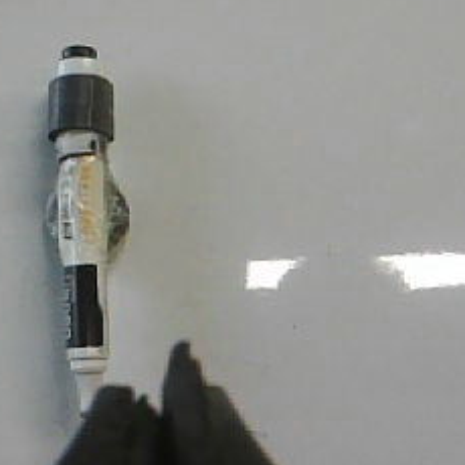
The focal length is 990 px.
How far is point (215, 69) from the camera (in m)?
0.382
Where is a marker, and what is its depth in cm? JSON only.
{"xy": [81, 225], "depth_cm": 34.7}
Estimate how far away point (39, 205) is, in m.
0.376
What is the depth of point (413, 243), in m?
0.371
